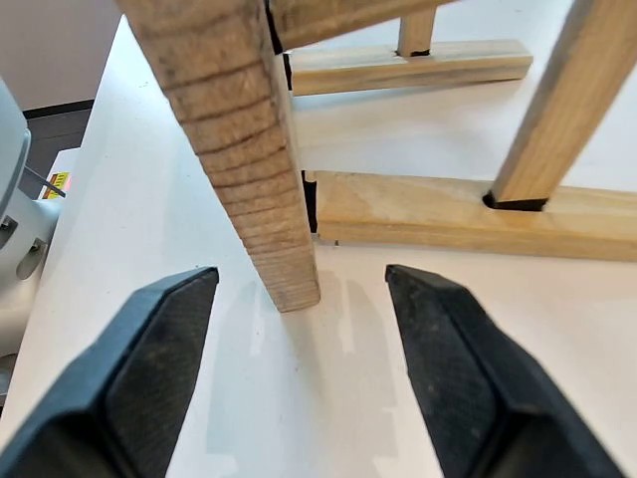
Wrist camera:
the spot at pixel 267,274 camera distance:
0.11 m
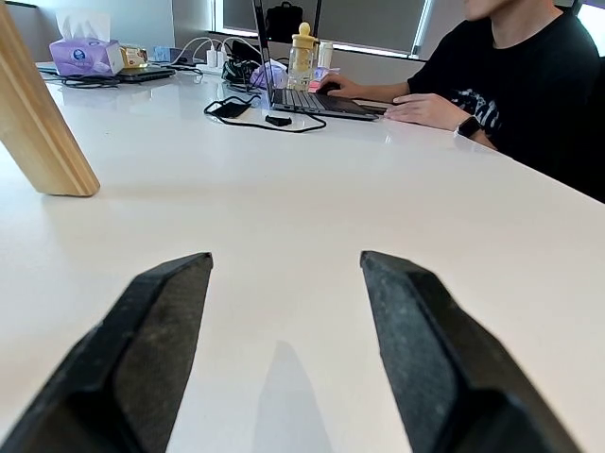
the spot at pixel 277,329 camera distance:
0.13 m
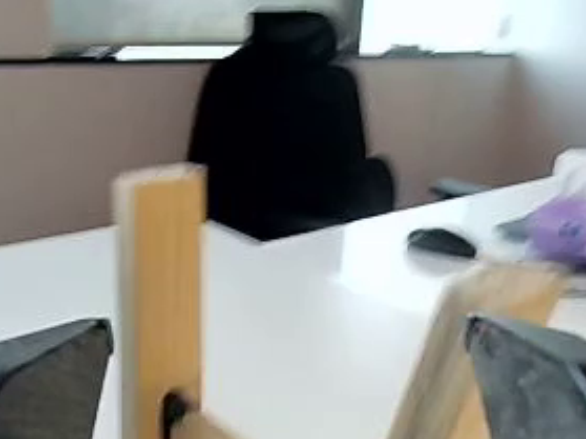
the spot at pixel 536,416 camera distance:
0.08 m
